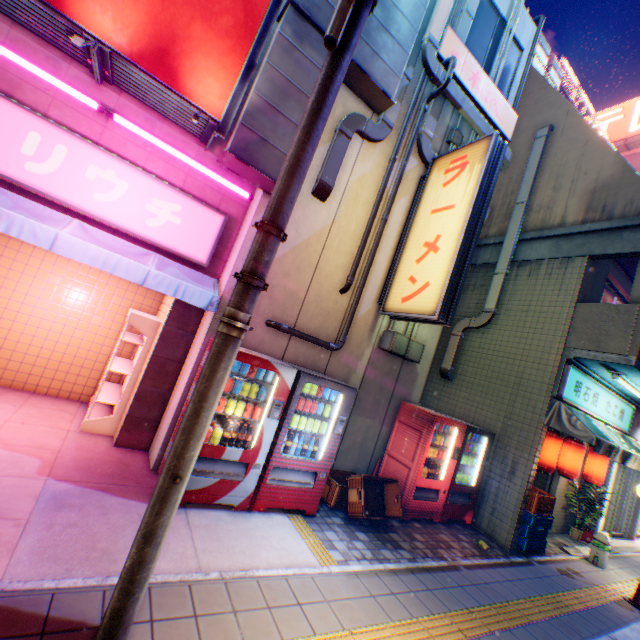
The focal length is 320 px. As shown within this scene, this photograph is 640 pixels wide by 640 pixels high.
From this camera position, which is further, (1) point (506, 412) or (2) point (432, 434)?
(1) point (506, 412)

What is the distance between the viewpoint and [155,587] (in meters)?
2.78

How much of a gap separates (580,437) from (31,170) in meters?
9.94

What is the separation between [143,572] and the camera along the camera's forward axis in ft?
7.25

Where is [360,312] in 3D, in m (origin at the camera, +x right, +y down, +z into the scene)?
(0.80, -0.15, 6.32)

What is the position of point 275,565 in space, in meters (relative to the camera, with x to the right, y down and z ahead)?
(-0.50, 2.76, 3.59)

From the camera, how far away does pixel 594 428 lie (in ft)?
23.1

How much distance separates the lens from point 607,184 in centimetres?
739

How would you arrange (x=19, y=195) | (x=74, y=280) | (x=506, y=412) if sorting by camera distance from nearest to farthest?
(x=19, y=195), (x=74, y=280), (x=506, y=412)

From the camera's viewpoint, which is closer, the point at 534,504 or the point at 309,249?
the point at 309,249

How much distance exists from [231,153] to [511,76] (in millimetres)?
8232

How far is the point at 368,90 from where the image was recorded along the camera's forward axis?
563 cm

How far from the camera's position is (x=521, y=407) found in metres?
7.21

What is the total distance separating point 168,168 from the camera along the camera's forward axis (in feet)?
16.1

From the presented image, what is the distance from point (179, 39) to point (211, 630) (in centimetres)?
644

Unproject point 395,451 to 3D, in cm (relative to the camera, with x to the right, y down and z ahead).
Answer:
(158, 274, 668)

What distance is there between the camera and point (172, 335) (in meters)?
5.23

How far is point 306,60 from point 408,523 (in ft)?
26.6

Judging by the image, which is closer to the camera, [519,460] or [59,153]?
[59,153]

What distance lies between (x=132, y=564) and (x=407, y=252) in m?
5.79

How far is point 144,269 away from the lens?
430cm

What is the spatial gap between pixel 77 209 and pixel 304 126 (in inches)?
141

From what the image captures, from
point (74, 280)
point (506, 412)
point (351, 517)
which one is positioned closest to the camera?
point (351, 517)
